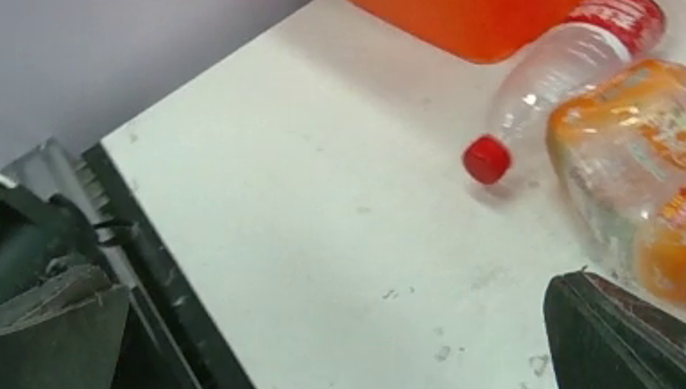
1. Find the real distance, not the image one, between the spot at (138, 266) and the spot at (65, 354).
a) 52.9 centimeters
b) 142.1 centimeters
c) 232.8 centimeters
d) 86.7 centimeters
a
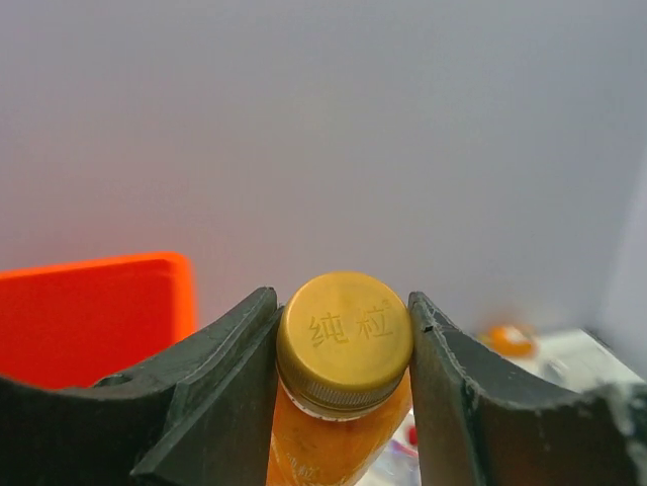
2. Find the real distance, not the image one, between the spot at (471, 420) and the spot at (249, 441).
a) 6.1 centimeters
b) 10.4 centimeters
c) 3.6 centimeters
a
